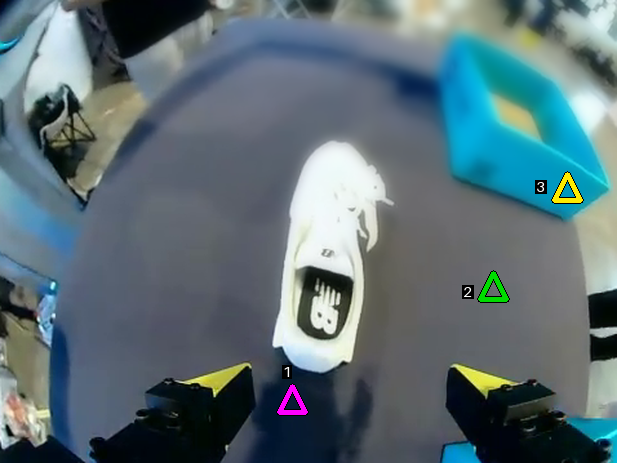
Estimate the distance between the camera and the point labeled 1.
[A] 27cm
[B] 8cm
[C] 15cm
[A]
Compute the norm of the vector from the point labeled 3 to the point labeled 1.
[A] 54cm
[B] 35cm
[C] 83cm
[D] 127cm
[A]
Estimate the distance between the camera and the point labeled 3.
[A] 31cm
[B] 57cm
[A]
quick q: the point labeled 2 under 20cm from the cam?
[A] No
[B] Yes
[A]
